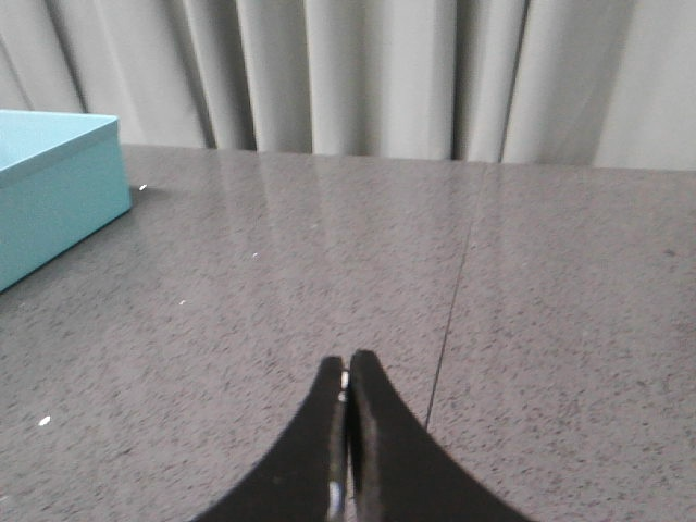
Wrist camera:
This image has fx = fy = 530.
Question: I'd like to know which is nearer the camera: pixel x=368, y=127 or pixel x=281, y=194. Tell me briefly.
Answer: Going with pixel x=281, y=194.

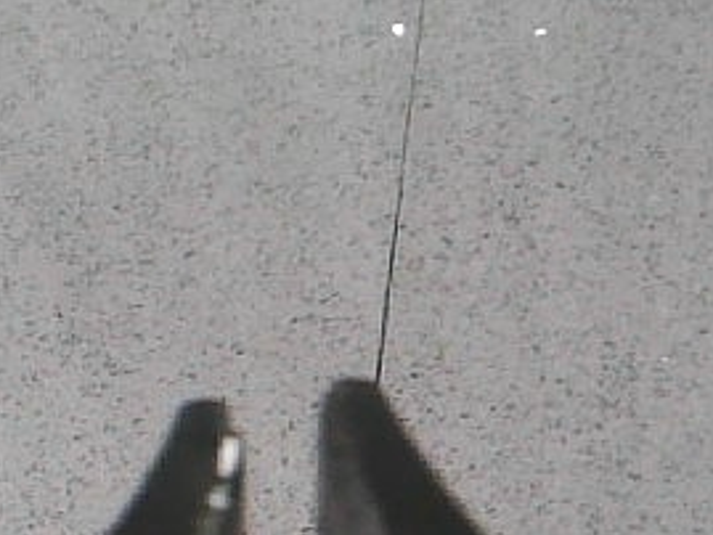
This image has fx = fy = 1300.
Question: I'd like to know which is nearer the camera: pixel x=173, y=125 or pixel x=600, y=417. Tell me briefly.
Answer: Going with pixel x=600, y=417.

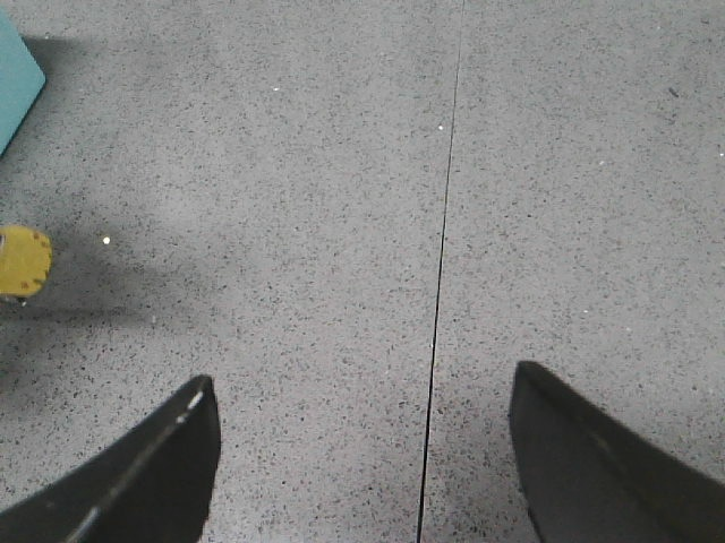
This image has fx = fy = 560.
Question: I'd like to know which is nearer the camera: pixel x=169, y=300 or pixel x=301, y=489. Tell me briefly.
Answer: Going with pixel x=301, y=489.

